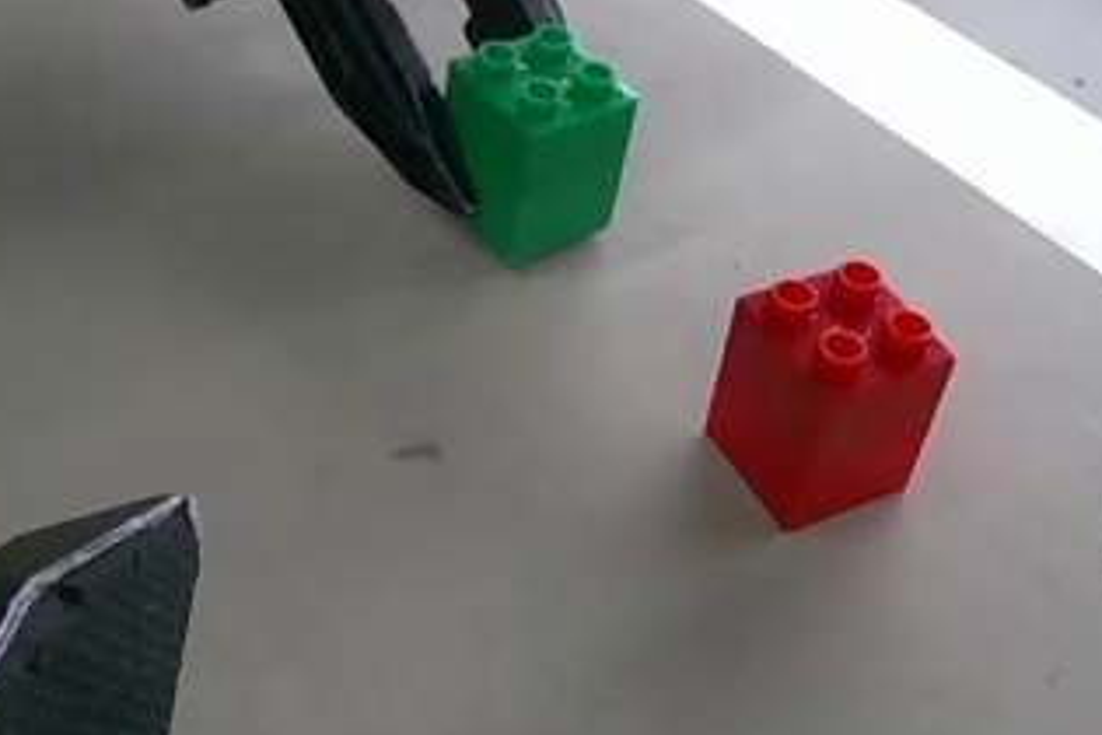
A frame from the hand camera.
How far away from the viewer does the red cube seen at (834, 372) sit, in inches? Approx. 9.6 in.
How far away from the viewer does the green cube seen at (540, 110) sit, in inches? Approx. 11.5 in.
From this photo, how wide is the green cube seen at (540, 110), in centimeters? Approx. 3.7 cm.
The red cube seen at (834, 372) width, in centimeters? Approx. 4.6 cm.
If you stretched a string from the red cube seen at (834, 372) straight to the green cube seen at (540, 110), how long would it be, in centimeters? Approx. 9.1 cm.
